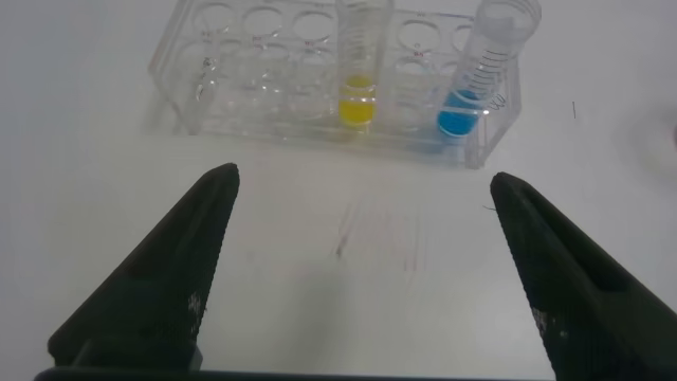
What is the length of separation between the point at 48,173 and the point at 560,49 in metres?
0.461

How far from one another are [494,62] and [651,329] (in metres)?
0.153

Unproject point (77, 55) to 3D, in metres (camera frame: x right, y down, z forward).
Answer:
(-0.248, -0.133, 0.326)

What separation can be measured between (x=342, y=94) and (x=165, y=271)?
0.192 m

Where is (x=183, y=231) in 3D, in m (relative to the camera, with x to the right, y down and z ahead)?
(-0.039, 0.009, 0.088)

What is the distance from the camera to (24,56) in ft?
1.070

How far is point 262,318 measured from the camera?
9.01 inches

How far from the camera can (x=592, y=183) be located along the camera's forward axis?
0.865 feet

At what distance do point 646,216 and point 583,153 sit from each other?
0.062 metres

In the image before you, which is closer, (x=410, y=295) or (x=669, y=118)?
(x=410, y=295)

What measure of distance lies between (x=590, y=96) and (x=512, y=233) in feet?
0.895

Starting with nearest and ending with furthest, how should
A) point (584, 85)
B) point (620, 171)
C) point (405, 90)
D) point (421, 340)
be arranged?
point (421, 340) → point (405, 90) → point (620, 171) → point (584, 85)

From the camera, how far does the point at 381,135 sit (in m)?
0.280

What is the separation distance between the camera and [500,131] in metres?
0.277

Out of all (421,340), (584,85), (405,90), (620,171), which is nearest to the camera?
(421,340)

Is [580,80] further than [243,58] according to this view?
Yes

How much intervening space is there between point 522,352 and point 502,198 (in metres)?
0.161

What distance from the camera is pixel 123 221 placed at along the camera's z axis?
0.257 m

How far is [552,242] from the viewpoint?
3.43 inches

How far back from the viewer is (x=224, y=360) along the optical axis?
0.219 meters

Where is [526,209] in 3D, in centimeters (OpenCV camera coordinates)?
(5.4, 0.4, 9.7)

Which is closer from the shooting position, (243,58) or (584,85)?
(243,58)

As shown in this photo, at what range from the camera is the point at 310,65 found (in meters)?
0.275
